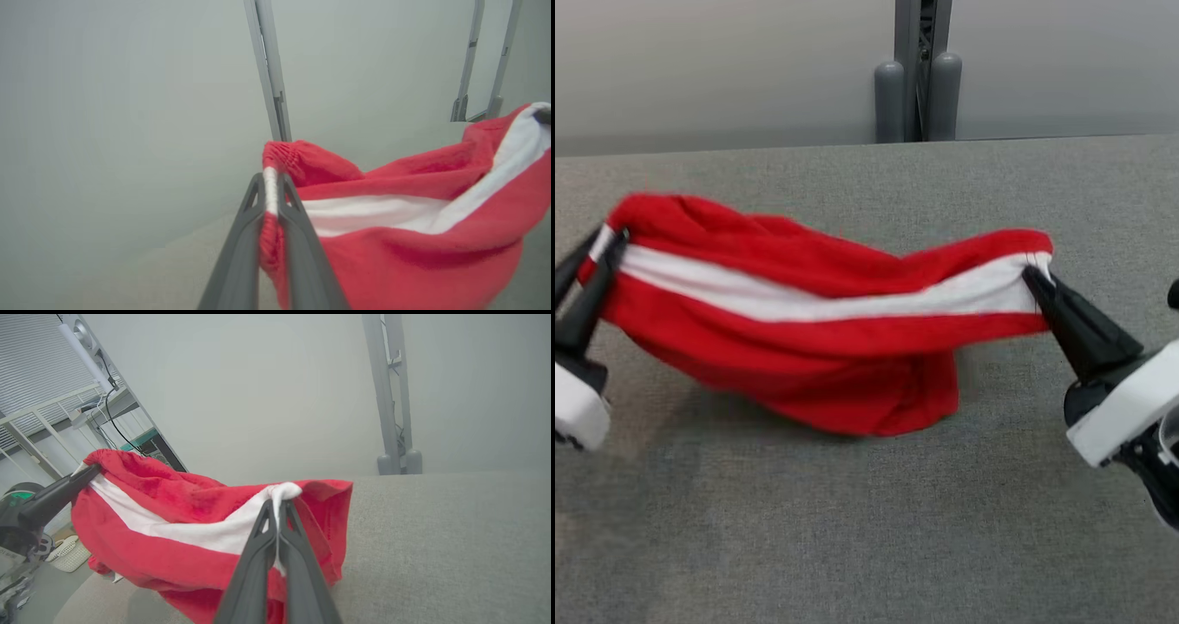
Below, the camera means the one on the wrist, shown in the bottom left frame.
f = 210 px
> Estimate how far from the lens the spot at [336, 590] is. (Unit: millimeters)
roughly 226 mm
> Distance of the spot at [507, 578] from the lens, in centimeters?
roughly 18.0 cm
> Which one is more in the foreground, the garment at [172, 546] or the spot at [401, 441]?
the garment at [172, 546]
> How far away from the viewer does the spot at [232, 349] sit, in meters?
roughly 0.650 m
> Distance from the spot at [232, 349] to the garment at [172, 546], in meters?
roughly 0.651 m
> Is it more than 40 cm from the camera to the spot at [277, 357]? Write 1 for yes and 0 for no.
1
